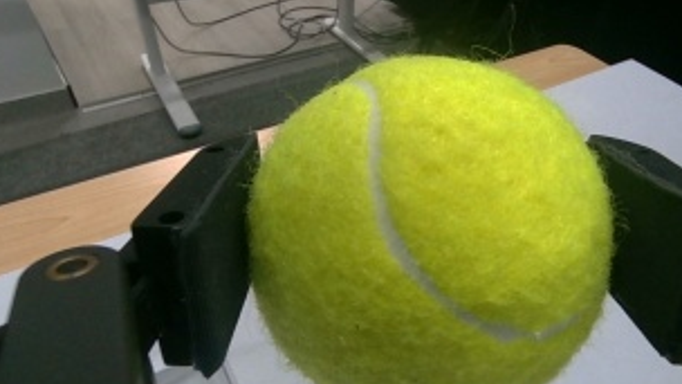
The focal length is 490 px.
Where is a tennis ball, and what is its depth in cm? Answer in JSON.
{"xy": [431, 205], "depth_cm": 7.5}
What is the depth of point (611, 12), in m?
1.342
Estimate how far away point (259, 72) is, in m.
1.869
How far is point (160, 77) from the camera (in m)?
1.695
